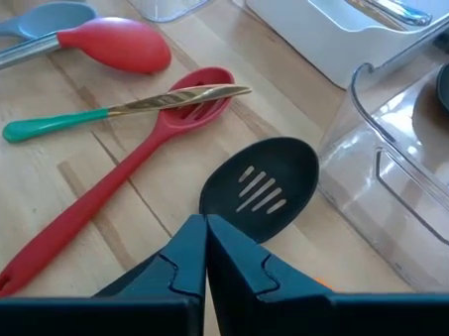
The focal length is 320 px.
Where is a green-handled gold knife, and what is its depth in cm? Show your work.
Position in the image: (21, 130)
Opposite edges: (2, 134), (244, 87)
Apparent span = √((244 − 2)² + (134 − 87)²) = 247 px
Actual span ≈ 22.6 cm
Depth = focal length × actual span ÷ apparent span = 320 × 22.6 ÷ 247 = 29.3 cm
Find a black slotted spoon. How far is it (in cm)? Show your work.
Position in the image: (259, 189)
Opposite edges: (232, 156), (294, 218)
Apparent span = √((294 − 232)² + (218 − 156)²) = 88 px
Actual span ≈ 6.9 cm
Depth = focal length × actual span ÷ apparent span = 320 × 6.9 ÷ 88 = 25.1 cm
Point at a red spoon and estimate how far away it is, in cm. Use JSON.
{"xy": [177, 120], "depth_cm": 29.2}
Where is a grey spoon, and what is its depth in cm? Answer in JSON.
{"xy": [60, 15], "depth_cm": 34.4}
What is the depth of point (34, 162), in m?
0.289
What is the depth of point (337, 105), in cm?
31.7
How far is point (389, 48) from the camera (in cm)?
26.1
